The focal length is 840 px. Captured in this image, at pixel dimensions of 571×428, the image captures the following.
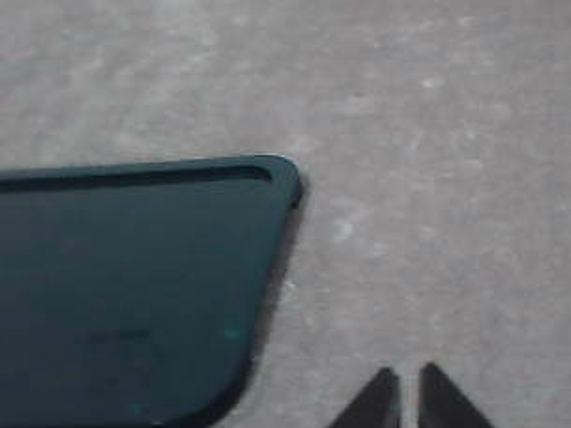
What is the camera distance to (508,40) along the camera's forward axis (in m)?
0.483

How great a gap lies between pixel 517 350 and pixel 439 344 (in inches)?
1.07

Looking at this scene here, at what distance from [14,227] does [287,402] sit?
17.6 centimetres

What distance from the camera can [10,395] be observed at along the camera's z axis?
0.306m

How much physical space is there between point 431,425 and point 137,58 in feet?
1.563

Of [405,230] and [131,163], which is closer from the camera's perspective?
[405,230]

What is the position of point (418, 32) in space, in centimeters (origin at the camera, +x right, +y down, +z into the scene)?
(8.2, -11.3, 51.4)

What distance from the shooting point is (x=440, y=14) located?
531mm

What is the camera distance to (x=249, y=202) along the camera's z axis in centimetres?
38.2

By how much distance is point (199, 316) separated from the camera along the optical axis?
0.322m

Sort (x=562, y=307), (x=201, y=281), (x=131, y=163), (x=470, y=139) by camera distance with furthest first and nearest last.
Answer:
1. (x=131, y=163)
2. (x=470, y=139)
3. (x=201, y=281)
4. (x=562, y=307)

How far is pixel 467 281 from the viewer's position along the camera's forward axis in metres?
0.315

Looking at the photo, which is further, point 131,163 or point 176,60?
point 176,60

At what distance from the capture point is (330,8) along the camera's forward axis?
56.9 cm

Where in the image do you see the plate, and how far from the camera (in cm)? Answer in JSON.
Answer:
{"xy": [17, 298], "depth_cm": 35.4}

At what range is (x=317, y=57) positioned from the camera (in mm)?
508

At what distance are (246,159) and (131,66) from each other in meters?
0.167

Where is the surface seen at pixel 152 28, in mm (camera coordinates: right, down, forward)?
(-88, -125, 584)
